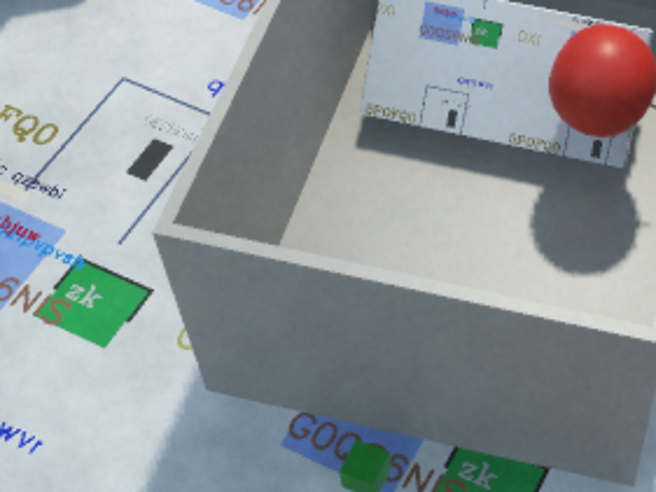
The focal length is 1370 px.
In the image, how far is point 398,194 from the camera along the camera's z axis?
914 millimetres

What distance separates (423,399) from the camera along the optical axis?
0.776 metres

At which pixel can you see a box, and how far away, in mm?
[477, 68], 897 mm

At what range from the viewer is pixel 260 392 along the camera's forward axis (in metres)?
0.833

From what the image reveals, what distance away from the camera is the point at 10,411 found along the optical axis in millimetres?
858

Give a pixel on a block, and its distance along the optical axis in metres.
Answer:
(365, 469), 0.791 metres

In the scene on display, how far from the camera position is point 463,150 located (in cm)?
92.9

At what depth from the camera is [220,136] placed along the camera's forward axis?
2.460ft

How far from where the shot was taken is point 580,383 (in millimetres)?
706

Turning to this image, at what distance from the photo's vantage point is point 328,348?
2.491 ft
